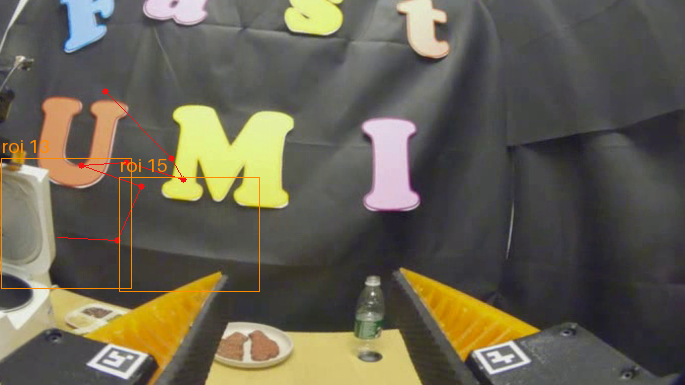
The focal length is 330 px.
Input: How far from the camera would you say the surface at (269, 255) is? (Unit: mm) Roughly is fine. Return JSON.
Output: {"estimate_mm": 891}
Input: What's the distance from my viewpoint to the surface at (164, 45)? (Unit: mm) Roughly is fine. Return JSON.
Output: {"estimate_mm": 800}
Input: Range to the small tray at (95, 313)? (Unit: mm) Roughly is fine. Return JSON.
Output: {"estimate_mm": 580}
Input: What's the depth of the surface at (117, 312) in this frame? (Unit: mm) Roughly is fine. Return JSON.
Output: {"estimate_mm": 628}
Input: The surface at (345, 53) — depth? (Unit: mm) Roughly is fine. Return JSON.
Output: {"estimate_mm": 962}
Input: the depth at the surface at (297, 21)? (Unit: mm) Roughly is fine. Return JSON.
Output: {"estimate_mm": 915}
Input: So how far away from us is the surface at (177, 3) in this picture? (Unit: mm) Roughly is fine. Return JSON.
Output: {"estimate_mm": 796}
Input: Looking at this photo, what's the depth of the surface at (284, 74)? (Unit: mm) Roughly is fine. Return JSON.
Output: {"estimate_mm": 915}
